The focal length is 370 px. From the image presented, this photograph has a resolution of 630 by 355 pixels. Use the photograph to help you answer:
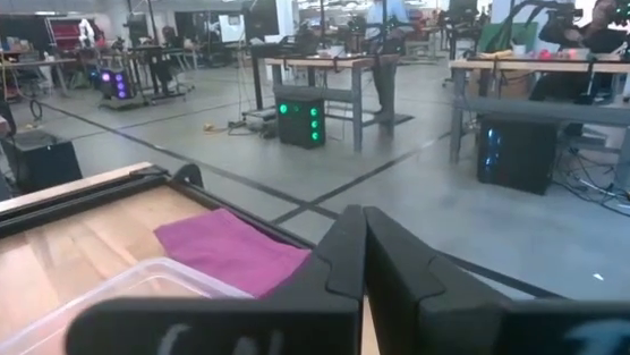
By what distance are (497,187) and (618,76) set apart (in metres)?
1.192

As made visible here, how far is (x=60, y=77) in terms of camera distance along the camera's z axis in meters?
5.324

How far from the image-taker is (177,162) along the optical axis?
3.459 metres

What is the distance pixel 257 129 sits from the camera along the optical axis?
14.028 feet

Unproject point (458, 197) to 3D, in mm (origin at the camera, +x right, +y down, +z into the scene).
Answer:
(999, 140, 2528)

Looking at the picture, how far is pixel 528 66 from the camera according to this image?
239.6 centimetres

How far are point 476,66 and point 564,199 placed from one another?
1.128 meters

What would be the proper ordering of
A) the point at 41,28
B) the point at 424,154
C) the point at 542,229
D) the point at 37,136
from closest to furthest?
the point at 542,229 < the point at 37,136 < the point at 424,154 < the point at 41,28

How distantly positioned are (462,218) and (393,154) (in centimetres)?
121.2

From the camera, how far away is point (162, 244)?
0.519 m

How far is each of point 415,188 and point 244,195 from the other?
1267 mm

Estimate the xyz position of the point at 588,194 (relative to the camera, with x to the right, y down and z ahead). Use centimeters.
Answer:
(191.3, 11.9, 248.7)

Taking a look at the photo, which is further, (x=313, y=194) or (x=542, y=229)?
(x=313, y=194)

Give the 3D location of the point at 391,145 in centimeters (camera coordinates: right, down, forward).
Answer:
(75.8, -31.7, 360.8)

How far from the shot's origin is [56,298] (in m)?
0.456

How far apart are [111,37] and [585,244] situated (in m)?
6.149

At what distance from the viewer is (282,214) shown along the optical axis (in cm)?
243.6

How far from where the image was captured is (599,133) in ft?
9.920

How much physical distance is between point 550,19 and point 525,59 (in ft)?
1.444

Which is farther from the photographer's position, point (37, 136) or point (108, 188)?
point (37, 136)

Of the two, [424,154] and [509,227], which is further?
[424,154]

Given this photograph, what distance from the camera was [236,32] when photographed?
5.345 metres

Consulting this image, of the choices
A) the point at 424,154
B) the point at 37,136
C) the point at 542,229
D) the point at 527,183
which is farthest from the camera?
the point at 424,154
